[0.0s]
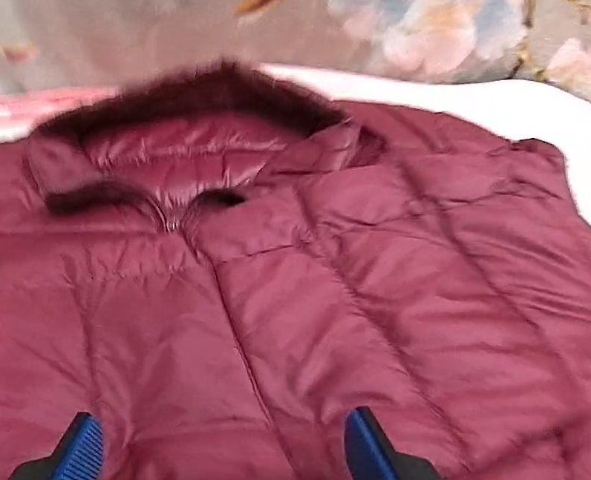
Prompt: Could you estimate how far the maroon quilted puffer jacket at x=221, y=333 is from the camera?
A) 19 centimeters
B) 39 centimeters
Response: A

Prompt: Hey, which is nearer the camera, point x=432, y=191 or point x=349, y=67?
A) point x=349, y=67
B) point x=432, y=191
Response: B

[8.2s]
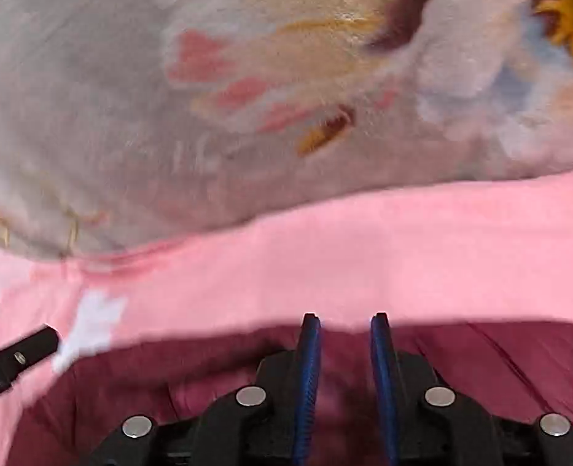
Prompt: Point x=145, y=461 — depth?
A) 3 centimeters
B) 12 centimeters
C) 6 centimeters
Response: C

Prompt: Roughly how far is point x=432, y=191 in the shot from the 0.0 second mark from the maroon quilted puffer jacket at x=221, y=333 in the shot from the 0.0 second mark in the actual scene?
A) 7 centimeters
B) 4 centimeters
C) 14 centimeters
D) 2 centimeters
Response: C

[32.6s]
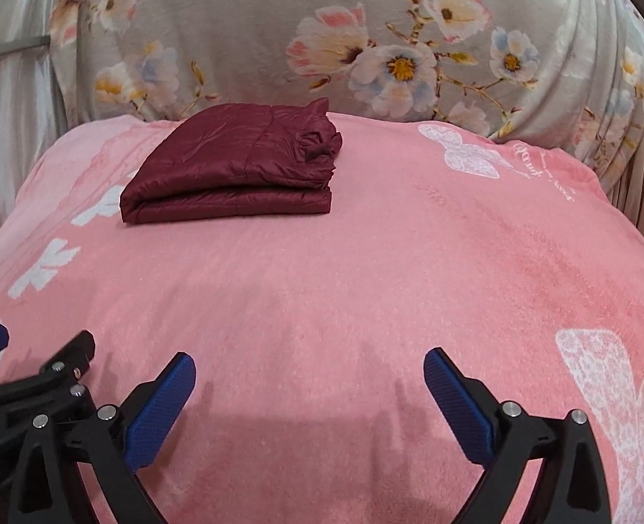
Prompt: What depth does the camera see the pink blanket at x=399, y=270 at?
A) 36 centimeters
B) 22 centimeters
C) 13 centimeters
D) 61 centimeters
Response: B

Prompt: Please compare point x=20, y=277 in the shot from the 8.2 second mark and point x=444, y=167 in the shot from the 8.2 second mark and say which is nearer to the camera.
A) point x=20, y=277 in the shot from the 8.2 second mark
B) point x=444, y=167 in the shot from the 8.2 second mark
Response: B

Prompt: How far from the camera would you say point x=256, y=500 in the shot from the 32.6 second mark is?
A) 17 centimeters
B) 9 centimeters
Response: B

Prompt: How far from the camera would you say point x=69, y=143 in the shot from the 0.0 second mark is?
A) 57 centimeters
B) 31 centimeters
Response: B

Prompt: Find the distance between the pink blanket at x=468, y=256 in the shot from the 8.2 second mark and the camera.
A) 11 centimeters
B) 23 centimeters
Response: B

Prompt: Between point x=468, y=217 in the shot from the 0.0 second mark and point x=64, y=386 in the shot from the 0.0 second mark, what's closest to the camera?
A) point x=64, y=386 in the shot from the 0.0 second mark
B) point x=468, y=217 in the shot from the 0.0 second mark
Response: A

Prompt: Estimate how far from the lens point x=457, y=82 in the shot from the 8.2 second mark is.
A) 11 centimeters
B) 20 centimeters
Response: B

